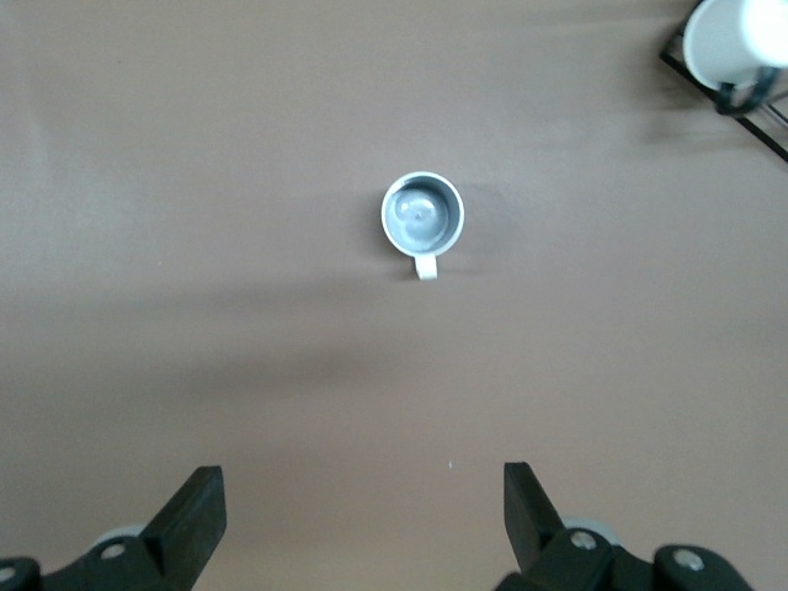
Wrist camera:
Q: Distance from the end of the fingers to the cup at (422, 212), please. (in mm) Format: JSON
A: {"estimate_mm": 424}
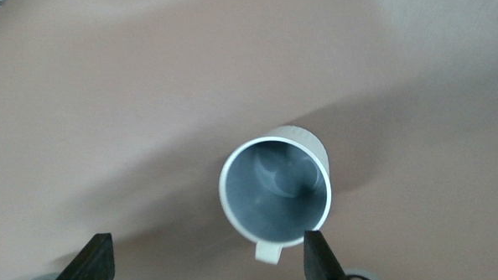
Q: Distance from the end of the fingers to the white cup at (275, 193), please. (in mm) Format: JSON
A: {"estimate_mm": 168}
